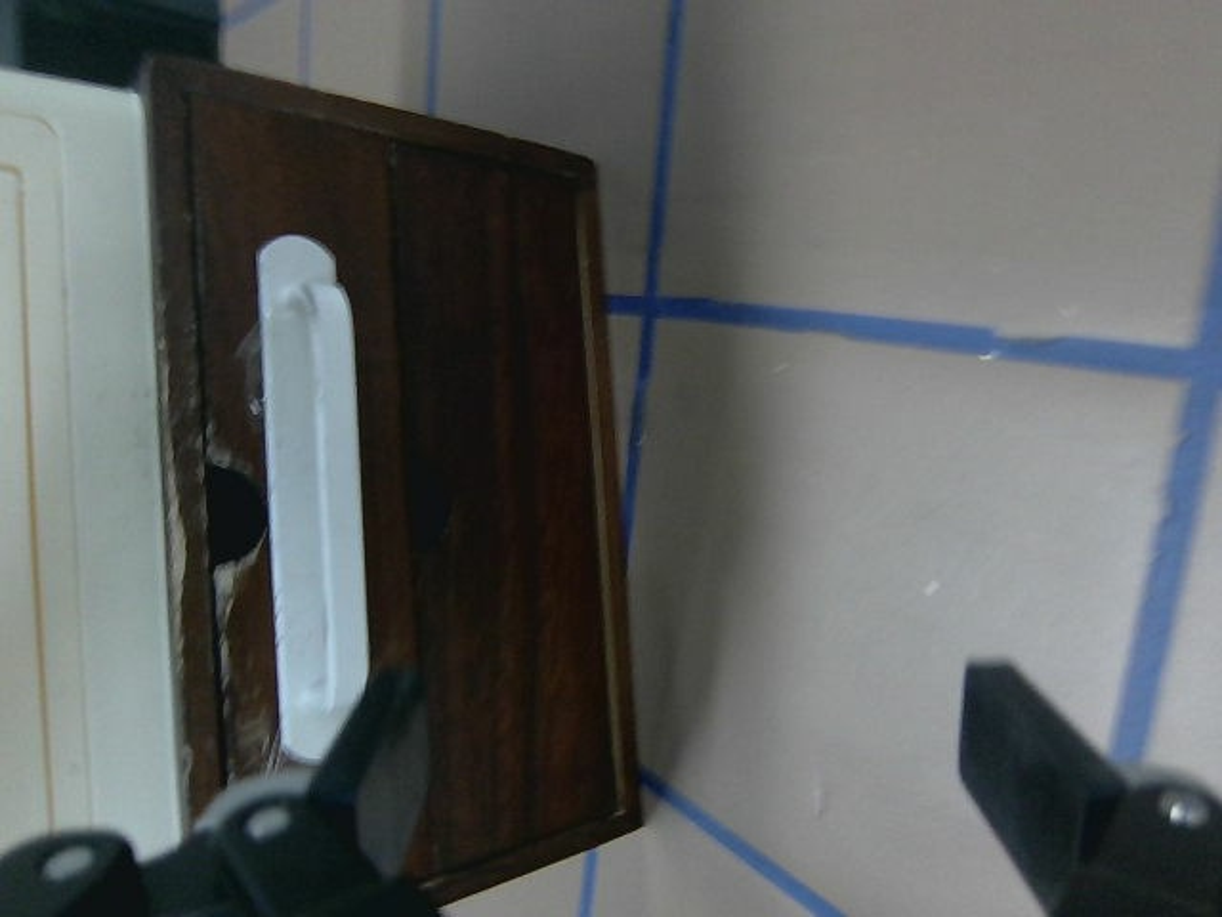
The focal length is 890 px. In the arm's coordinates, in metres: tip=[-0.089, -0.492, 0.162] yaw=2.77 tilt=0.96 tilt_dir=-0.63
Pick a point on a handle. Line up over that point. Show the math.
Handle: at (312, 440)
Spot straight below the gripper: (1170, 581)
Error right in the picture ≈ -0.221 m
Error up in the picture ≈ 0.047 m
Picture right, in the arm's axes = (cos(yaw), sin(yaw)) = (cos(2.77), sin(2.77)) = (-0.932, 0.363)
Picture up, in the arm's axes = (-sin(yaw), cos(yaw)) = (-0.363, -0.932)
Move = error right × picture right + error up × picture up = -0.221 × (-0.932, 0.363) + 0.047 × (-0.363, -0.932) = (0.189, -0.124) m
Target = tip + move = (-0.089, -0.492) + (0.189, -0.124) = (0.100, -0.616) m
Distance to move = √(0.189² + (-0.124)²) = 0.226 m
Lined up already (within 0.02 m)? 0.226 ≥ 0.02, so no
